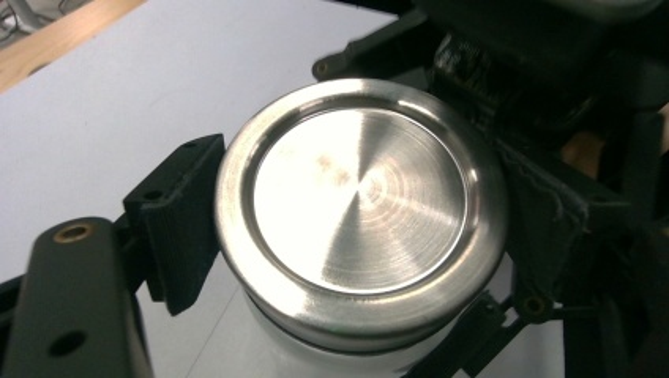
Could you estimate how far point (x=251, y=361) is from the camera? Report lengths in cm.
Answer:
Approximately 19.7 cm.
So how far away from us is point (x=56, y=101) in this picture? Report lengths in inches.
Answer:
Approximately 12.3 in.
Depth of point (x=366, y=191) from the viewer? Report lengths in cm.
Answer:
Approximately 8.5 cm.
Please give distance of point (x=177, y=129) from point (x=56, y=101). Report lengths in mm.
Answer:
Approximately 122 mm.
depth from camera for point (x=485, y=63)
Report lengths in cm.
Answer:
Approximately 10.2 cm.
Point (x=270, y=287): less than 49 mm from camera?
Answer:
No.
